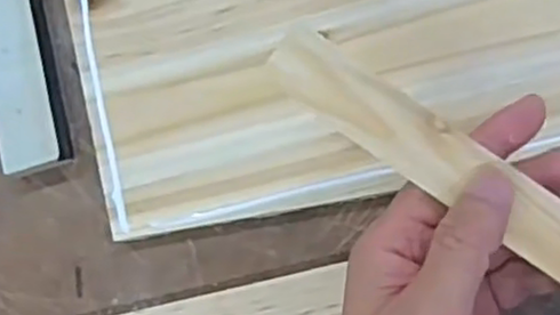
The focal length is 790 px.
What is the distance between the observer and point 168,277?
41.0 centimetres

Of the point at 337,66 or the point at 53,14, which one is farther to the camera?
the point at 53,14

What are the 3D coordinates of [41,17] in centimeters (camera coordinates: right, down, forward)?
(-12.3, -7.2, 42.6)

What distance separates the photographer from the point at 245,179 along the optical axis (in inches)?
15.73

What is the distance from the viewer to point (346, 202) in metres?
0.390

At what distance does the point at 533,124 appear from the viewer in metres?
0.313

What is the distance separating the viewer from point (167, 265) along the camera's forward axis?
0.410m

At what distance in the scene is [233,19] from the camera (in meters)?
0.409

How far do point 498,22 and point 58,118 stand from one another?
226 mm

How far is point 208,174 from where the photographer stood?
40.2cm

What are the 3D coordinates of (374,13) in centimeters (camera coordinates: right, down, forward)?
(4.7, -7.1, 39.2)

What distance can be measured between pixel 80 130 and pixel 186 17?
0.263 ft

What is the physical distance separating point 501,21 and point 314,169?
0.116 metres

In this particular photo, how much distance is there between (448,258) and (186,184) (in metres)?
0.162

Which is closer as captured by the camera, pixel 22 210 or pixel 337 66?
pixel 337 66

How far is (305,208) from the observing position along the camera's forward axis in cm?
39.4

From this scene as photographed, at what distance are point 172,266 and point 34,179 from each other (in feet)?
0.286

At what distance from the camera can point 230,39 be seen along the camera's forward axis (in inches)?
16.08

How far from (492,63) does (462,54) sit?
1.5cm

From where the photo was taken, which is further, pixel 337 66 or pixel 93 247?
pixel 93 247

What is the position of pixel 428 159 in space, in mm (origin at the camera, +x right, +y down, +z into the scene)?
(58, 1, 305)
